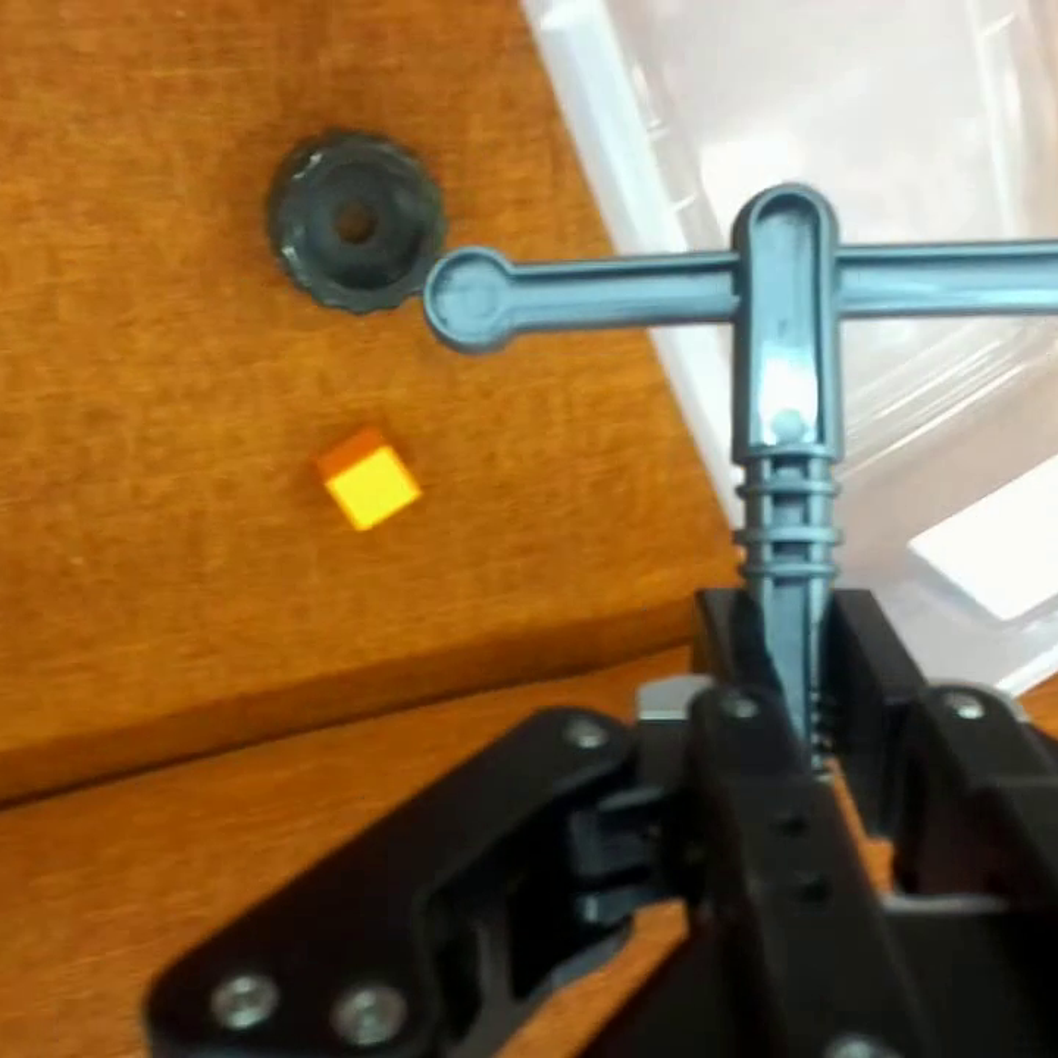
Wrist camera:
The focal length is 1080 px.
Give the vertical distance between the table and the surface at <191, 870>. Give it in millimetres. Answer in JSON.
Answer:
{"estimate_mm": 53}
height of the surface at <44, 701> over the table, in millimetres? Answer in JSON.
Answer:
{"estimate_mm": 0}
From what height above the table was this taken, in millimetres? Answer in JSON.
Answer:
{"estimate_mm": 399}
